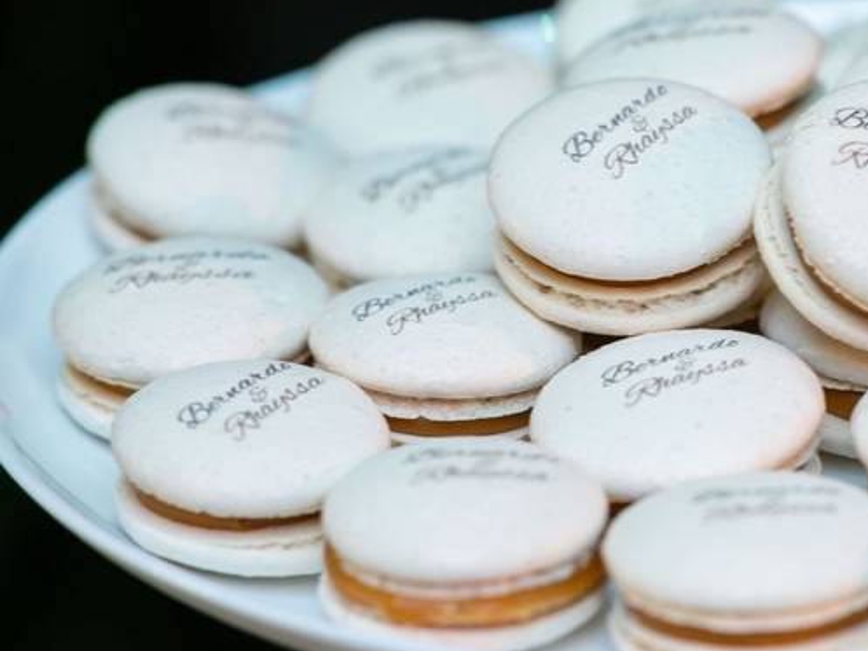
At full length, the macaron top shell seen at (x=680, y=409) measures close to 2 inches.
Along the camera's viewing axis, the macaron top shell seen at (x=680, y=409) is 18 inches out.
